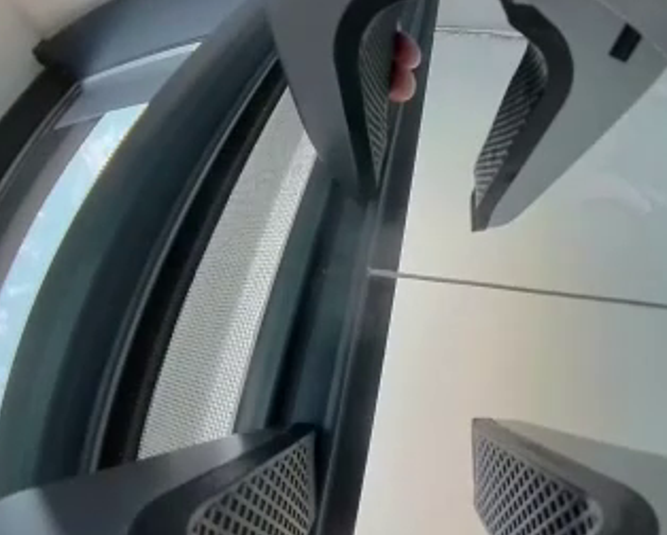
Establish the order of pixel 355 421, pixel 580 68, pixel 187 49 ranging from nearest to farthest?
1. pixel 580 68
2. pixel 355 421
3. pixel 187 49

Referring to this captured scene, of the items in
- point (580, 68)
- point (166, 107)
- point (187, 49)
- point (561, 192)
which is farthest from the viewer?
point (187, 49)

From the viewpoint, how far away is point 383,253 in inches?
4.44

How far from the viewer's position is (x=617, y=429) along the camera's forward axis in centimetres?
11.7

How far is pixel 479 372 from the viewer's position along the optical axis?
151 mm

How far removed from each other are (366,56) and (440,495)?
7.36 inches

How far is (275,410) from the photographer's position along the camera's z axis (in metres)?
0.095

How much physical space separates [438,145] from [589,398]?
20.0 cm

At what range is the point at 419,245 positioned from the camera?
0.634 ft

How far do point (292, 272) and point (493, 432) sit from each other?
8.2 centimetres

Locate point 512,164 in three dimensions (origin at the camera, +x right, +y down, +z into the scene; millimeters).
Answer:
(61, -36, 97)

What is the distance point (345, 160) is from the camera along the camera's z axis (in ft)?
0.372

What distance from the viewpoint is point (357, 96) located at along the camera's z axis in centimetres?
9.3

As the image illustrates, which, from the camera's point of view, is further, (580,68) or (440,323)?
(440,323)

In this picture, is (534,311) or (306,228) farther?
(534,311)

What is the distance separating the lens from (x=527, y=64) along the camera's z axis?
8.5 cm

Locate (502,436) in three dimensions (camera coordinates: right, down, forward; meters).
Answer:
(0.047, 0.049, 0.077)

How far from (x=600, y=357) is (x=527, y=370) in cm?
4.4

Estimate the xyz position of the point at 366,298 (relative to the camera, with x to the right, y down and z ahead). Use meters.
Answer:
(0.011, 0.010, 0.107)

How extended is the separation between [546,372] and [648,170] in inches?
7.51

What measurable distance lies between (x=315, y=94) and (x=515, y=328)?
0.150 meters

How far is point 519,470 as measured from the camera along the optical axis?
0.063 m
